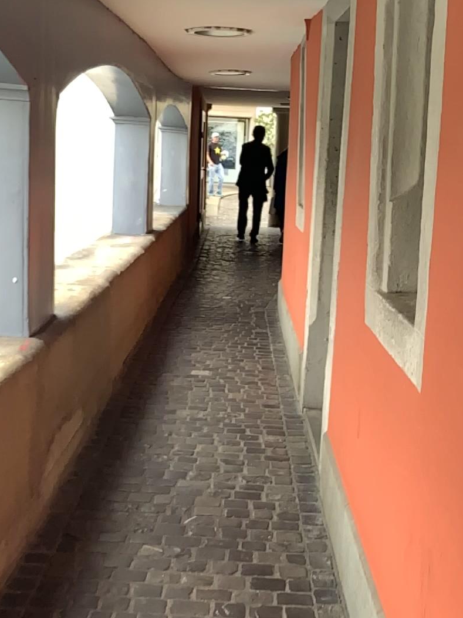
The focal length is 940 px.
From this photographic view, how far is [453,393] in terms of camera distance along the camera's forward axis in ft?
5.42

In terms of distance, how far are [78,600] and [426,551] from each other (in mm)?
1354

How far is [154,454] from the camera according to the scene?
4135 millimetres

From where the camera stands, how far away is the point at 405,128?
2510 mm

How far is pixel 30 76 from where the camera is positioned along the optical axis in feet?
11.2

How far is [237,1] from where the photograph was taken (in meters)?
4.46

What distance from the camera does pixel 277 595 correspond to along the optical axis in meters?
2.86

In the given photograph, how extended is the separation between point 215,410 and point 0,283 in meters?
1.74

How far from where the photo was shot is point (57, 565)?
9.88 ft

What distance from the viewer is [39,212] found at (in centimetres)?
362

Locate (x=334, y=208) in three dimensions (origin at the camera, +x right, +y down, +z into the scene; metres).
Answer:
(0.48, -0.46, 4.40)

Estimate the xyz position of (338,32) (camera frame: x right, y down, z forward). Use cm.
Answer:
(49, -125, 440)

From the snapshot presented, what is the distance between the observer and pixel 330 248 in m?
4.52

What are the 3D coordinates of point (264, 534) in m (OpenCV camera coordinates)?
(0.12, 0.81, 3.33)
